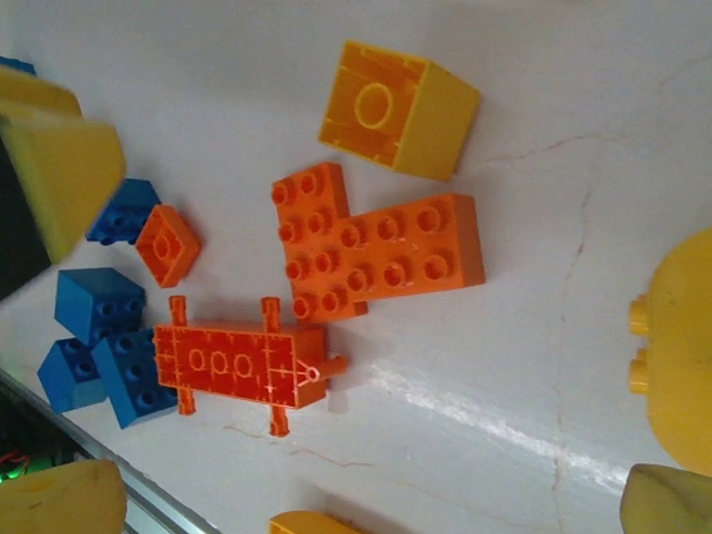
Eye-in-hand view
### Which of the curved yellow lego seen at column 690, row 313 or the yellow block seen at column 399, row 112 would a wiper moving downward from the image's top border reach sooner?
[A] the curved yellow lego [B] the yellow block
B

### To bring the curved yellow lego seen at column 690, row 313 toward the yellow block seen at column 399, row 112, should the gripper drag it rightward in the image?
[A] yes [B] no
B

### After rotating the picture a whole turn, is the yellow block seen at column 399, row 112 on the right or left of the curved yellow lego seen at column 690, row 313?
[A] left [B] right
A

